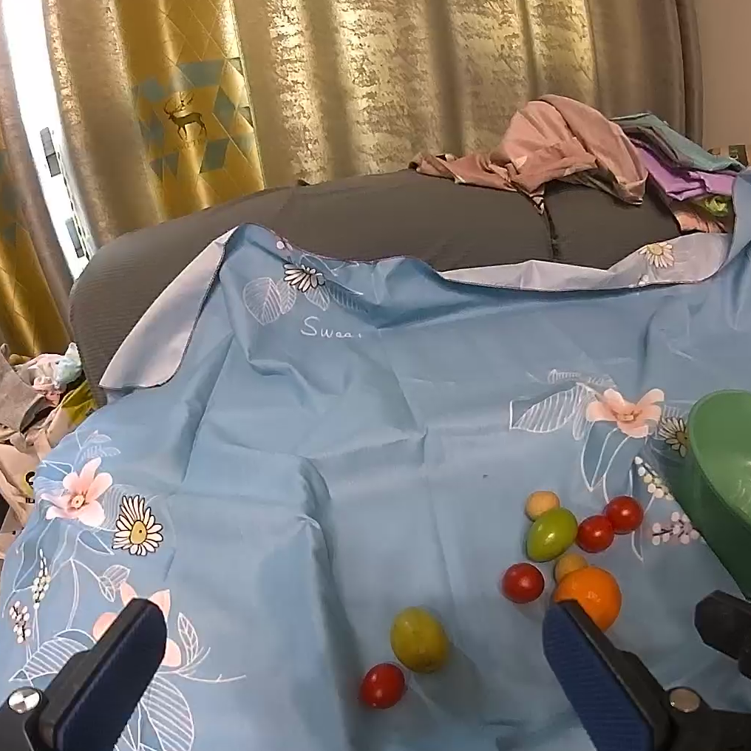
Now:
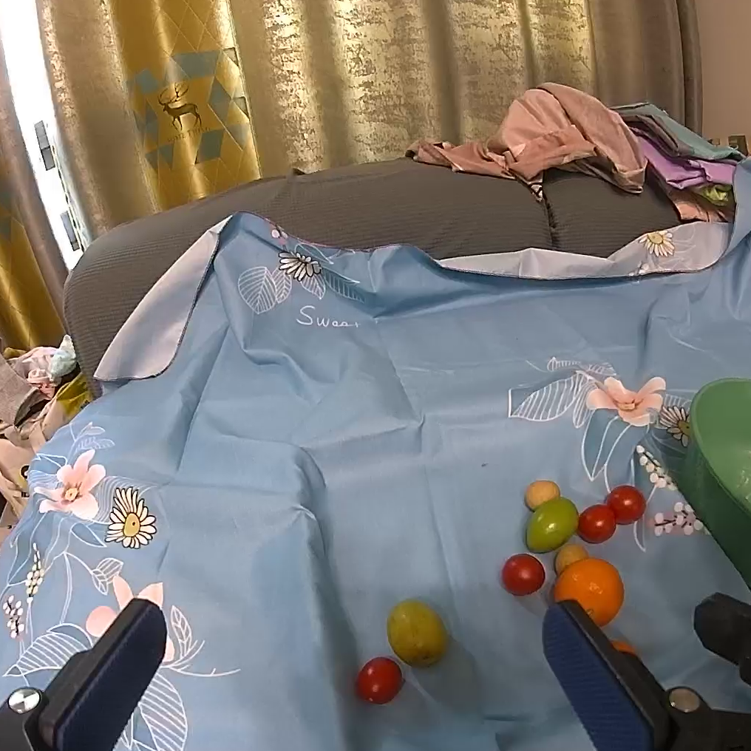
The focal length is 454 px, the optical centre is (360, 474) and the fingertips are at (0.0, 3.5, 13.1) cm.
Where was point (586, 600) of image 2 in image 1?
[586, 604]
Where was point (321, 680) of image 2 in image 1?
[326, 686]
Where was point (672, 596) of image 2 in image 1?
[670, 602]
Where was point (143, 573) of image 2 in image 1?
[149, 580]
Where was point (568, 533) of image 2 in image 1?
[568, 542]
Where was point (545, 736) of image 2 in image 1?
[545, 740]
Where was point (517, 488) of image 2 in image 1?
[517, 498]
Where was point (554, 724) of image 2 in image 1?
[553, 729]
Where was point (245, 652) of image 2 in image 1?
[250, 658]
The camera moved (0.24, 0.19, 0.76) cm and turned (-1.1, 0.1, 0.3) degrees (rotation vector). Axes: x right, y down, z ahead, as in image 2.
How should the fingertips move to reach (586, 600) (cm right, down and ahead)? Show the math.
In image 1: (586, 604)
Lens distortion: too large to triangulate
Depth by eye: about 24.2 cm
Right of the camera: about 13.6 cm
Down from the camera: about 7.6 cm
Offset = (right, down, depth) - fingertips = (13.6, 7.6, 24.2) - (0.0, 3.5, 13.1) = (13.6, 4.1, 11.1) cm
If I closed now, would that point be between the fingertips? no
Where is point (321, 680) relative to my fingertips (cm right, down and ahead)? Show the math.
In image 1: (326, 686)
Lens distortion: too large to triangulate
Depth by eye: about 23.8 cm
Right of the camera: about -2.2 cm
Down from the camera: about 11.7 cm
Offset = (right, down, depth) - fingertips = (-2.2, 11.7, 23.8) - (0.0, 3.5, 13.1) = (-2.2, 8.2, 10.7) cm
If I closed now, would that point be between the fingertips? no
